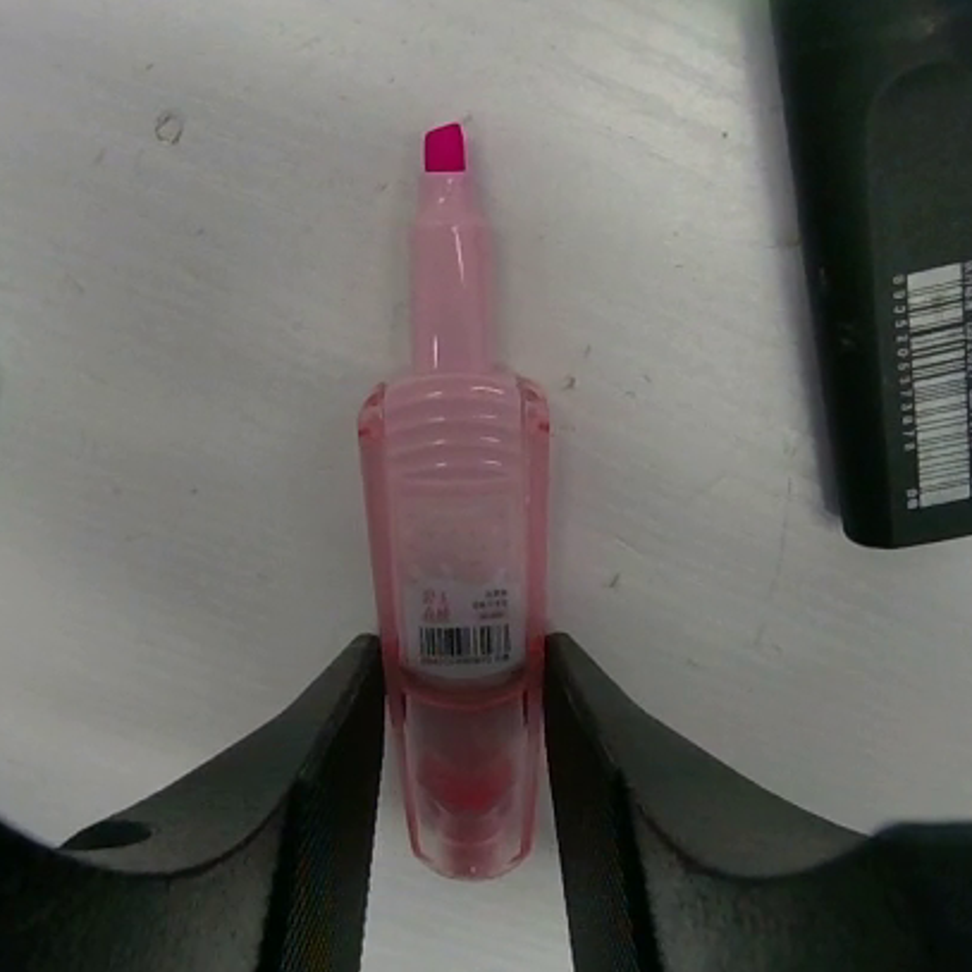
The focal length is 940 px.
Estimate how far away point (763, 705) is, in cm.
15.2
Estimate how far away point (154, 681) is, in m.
0.158
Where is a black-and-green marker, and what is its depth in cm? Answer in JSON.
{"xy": [896, 29], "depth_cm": 10.5}
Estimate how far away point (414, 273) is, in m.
0.129
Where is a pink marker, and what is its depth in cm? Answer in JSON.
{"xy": [450, 431], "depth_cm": 12.4}
